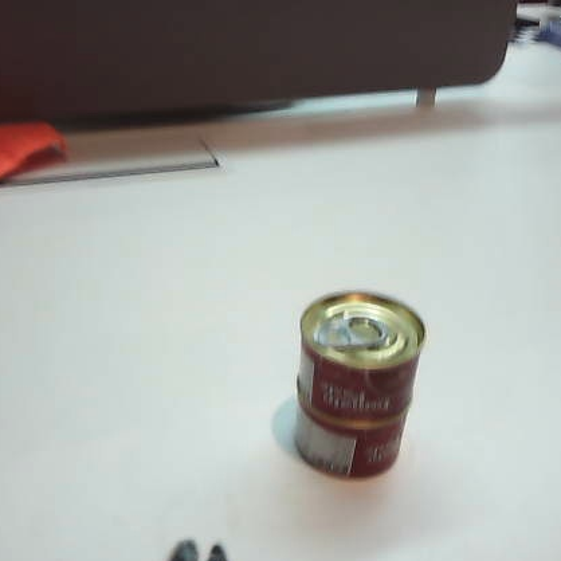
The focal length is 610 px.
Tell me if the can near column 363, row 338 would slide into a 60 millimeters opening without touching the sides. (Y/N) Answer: Y
